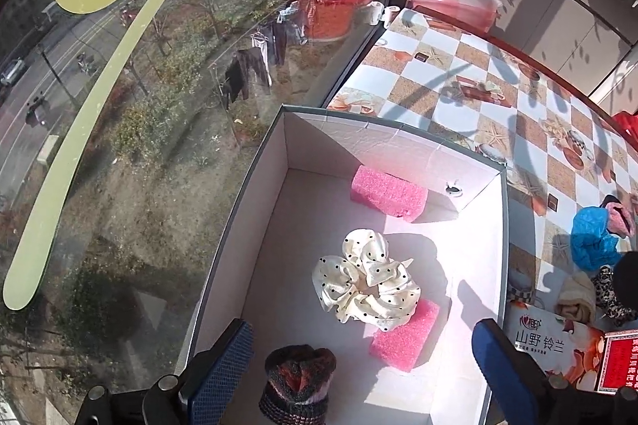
The longest side of the pink sponge at 378,191 is approximately 7.1 centimeters.
Measured from the camera, the blue cloth at 592,246 is 30.6 centimeters away.
